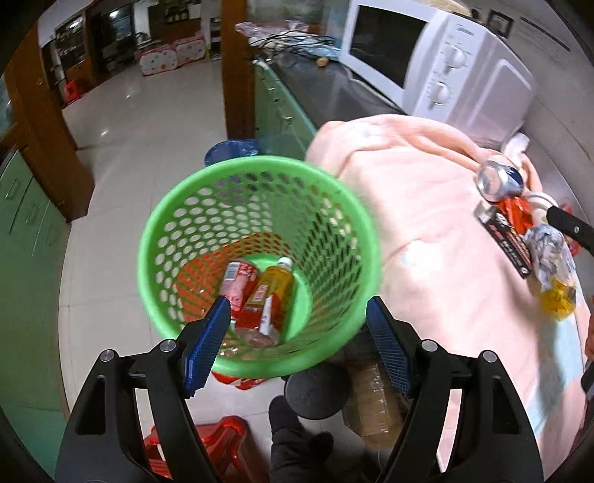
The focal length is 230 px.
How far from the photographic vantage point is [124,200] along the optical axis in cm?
108.3

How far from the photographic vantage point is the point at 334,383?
1.983 ft

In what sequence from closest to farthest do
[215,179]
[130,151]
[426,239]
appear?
[426,239], [215,179], [130,151]

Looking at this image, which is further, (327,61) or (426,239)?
(327,61)

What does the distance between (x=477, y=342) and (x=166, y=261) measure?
1.175 feet

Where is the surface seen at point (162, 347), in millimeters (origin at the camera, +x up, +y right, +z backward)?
(-40, -51, -68)

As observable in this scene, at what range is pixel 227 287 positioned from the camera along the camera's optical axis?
1.253ft

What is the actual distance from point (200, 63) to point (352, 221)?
3874mm

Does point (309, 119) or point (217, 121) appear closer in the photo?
point (309, 119)

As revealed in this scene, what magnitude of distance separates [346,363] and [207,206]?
63.6 cm

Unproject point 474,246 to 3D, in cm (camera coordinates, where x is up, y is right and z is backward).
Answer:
(-0.8, 21.2, -21.7)

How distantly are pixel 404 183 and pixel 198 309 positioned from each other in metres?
0.331

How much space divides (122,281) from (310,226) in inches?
40.43

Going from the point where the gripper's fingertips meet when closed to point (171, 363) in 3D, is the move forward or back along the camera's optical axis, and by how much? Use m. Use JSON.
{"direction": "back", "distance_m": 0.068}

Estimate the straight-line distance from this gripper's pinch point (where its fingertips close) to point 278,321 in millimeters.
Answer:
244

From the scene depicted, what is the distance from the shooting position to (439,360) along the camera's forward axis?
61 mm

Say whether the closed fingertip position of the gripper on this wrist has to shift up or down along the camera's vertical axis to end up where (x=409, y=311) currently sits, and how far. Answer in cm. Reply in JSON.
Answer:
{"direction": "down", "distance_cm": 3.8}

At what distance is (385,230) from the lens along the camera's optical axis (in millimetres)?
235

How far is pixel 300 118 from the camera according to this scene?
1.356 ft

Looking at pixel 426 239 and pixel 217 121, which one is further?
pixel 217 121

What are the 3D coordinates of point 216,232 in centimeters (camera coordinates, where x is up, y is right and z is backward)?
(1.3, -13.3, -35.5)

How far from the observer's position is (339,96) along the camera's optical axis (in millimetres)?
386

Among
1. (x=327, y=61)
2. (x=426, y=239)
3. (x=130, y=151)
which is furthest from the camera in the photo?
(x=130, y=151)

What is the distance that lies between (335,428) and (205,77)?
11.250 feet

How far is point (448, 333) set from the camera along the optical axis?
16.7 centimetres

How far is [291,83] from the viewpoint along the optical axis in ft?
1.374

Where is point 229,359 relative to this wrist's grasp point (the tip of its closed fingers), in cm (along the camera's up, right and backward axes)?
(-6.9, -6.0, -4.3)
